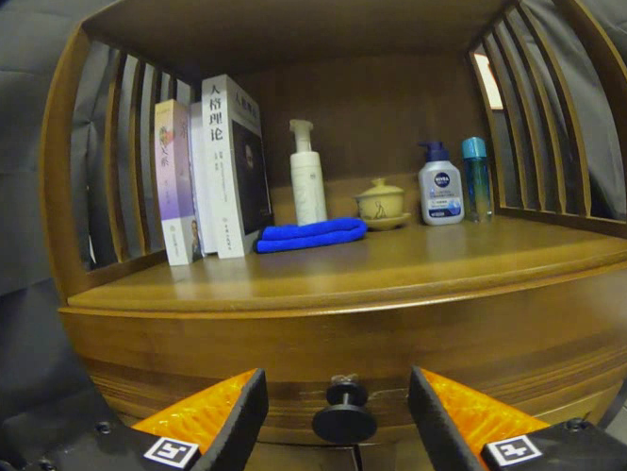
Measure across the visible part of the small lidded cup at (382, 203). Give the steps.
Real size ≈ 6.7 cm
Endpoints: (358, 209), (404, 199)
Size in pixels = √((404 − 358)² + (209 − 199)²) = 47 px
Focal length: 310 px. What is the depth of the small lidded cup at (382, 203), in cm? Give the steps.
Distance from the camera = focal length × real size ÷ size in pixels = 310 × 6.7 ÷ 47 = 44.2 cm
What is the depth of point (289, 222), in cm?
50.6
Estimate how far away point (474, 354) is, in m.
0.174
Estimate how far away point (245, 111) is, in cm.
38.8
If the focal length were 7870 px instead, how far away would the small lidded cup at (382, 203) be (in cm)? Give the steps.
Distance from the camera = focal length × real size ÷ size in pixels = 7870 × 6.7 ÷ 47 = 1121.9 cm
